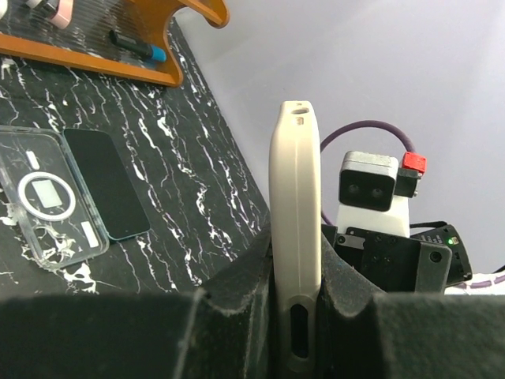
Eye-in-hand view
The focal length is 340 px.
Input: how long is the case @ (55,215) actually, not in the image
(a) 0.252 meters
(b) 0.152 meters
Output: (b) 0.152 meters
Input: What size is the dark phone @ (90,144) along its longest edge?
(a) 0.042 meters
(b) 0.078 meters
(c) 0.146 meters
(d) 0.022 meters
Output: (c) 0.146 meters
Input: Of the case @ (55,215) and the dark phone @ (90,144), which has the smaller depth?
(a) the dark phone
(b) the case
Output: (b) the case
